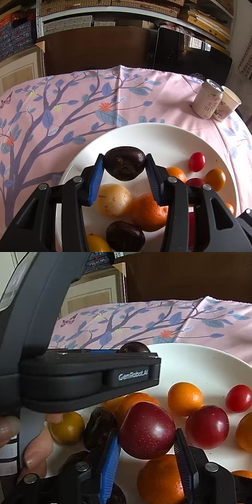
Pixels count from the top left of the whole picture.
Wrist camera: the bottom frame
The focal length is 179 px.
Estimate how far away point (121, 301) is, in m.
1.000
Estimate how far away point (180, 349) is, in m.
0.237
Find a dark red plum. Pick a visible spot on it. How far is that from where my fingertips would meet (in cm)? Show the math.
Where the fingertips would meet: at (149, 437), depth ≈ 12.9 cm
Dark red plum: at (147, 430), depth ≈ 10.4 cm
Forward = object depth - fingertip depth = 10.4 - 12.9 = -2.5 cm
Right of the fingertips ≈ -0.2 cm
Down from the fingertips ≈ -1.2 cm
Total distance = √(forward² + right² + down²) = √((-2.5)² + (-0.2)² + (-1.2)²) = 2.8 cm
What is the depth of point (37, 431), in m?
0.096
